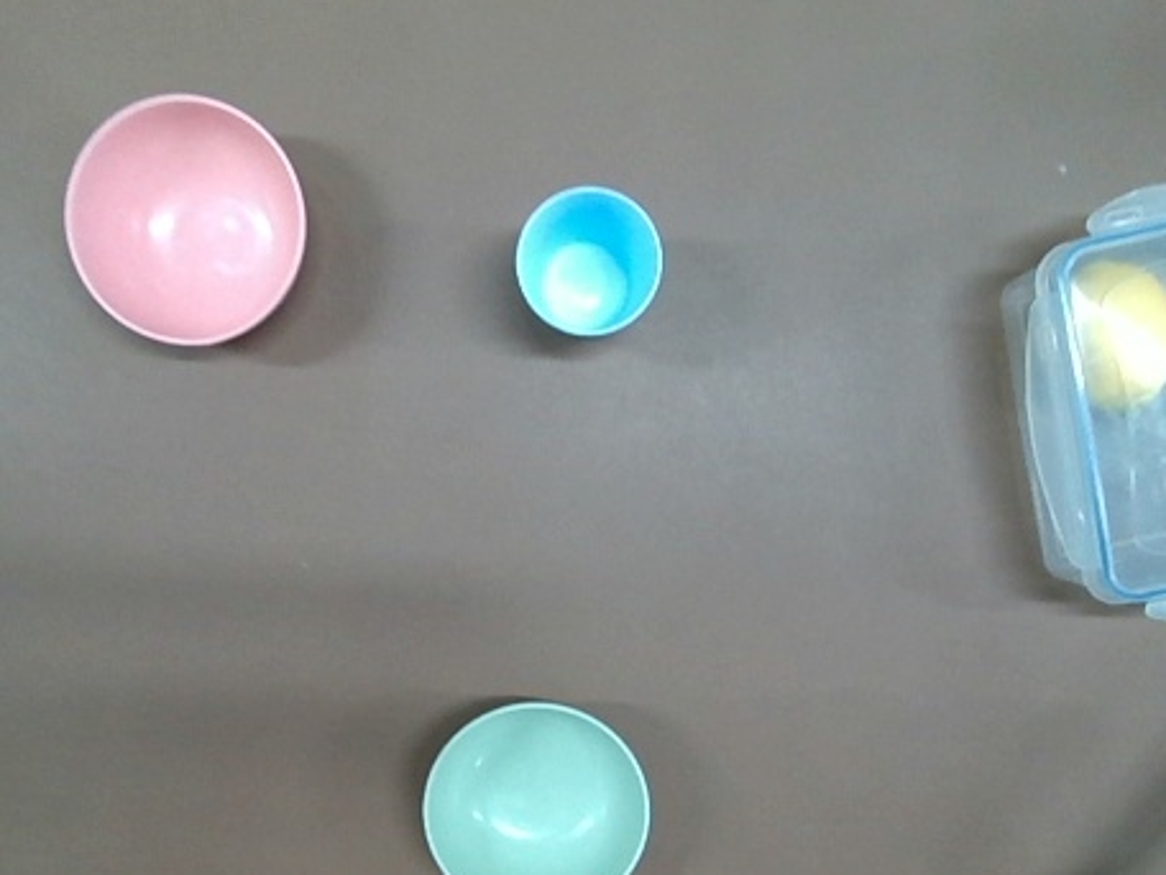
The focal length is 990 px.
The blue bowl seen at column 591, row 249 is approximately 8.1 centimetres in width.
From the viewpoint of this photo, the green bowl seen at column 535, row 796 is 63.3 centimetres away.
